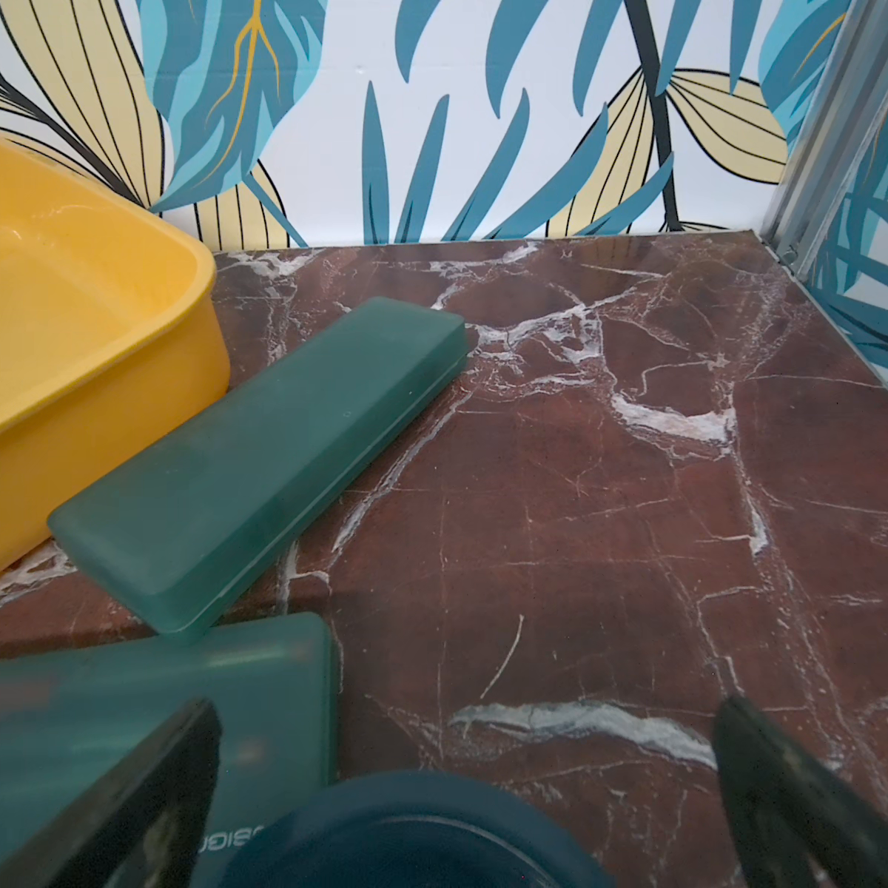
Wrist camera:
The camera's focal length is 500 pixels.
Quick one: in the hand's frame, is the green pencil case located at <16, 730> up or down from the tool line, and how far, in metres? Down 0.059 m.
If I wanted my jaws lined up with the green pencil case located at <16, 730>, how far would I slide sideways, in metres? Left 0.141 m.
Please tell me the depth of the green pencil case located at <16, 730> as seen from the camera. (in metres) 0.156 m.
